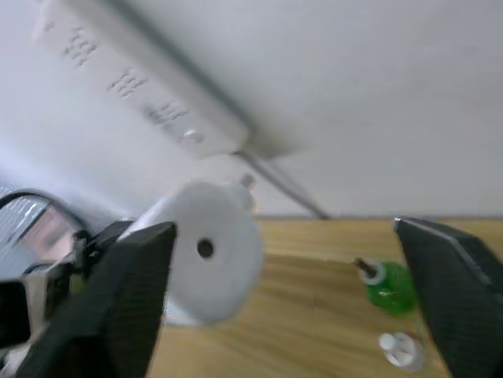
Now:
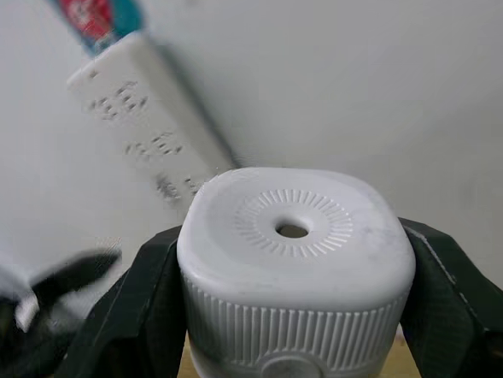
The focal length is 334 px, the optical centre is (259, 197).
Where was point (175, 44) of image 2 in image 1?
out of view
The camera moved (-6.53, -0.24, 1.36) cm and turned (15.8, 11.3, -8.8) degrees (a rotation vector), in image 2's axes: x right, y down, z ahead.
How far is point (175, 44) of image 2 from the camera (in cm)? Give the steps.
In image 1: out of view, so can't triangulate
Depth by eye ≈ 26.6 cm
